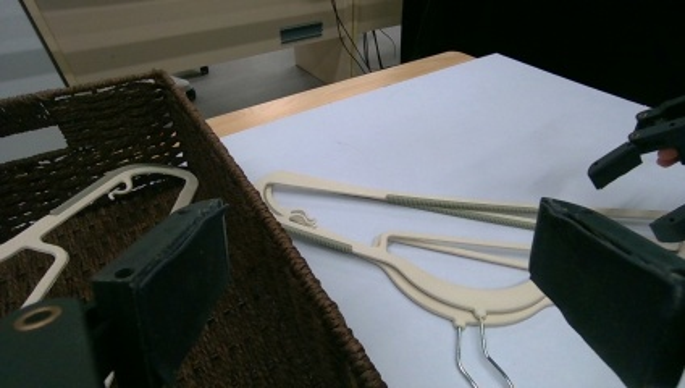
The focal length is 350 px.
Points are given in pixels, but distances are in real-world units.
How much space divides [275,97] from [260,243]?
1772 millimetres

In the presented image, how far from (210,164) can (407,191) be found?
0.206 metres

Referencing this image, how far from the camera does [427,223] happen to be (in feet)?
1.107

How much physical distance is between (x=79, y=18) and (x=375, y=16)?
1206mm

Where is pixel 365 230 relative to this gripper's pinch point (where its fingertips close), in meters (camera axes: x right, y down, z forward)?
(0.012, 0.027, 0.217)

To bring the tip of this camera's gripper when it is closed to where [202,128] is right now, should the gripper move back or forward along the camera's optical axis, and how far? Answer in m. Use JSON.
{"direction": "forward", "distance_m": 0.118}

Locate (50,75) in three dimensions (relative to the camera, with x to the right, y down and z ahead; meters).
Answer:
(-0.928, -0.376, 1.104)

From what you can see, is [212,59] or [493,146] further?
[212,59]

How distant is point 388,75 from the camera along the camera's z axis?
0.646 meters

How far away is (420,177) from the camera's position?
391 mm

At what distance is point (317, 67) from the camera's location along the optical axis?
200.7 cm

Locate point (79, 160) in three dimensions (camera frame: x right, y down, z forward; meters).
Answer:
(-0.237, -0.030, 0.312)

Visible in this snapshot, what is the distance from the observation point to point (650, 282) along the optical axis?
6.2cm

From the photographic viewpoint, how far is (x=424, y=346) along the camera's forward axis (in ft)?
0.806

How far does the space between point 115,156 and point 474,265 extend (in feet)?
1.122

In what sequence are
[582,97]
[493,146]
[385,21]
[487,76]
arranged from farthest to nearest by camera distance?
[385,21]
[487,76]
[582,97]
[493,146]

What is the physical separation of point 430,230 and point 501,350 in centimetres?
11.9

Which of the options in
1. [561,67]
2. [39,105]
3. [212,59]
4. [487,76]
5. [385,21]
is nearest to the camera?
[39,105]

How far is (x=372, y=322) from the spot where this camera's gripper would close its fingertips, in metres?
0.171

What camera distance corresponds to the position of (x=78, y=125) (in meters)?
0.298

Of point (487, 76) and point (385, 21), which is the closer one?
point (487, 76)

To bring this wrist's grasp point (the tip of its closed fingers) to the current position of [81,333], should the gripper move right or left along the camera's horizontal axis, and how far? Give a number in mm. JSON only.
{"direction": "left", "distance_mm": 51}

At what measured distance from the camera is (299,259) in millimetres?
147

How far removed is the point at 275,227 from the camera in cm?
16.1

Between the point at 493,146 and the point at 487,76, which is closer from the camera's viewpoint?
the point at 493,146

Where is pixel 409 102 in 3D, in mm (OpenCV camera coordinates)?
(99, -137, 526)

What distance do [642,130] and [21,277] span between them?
1.701 feet
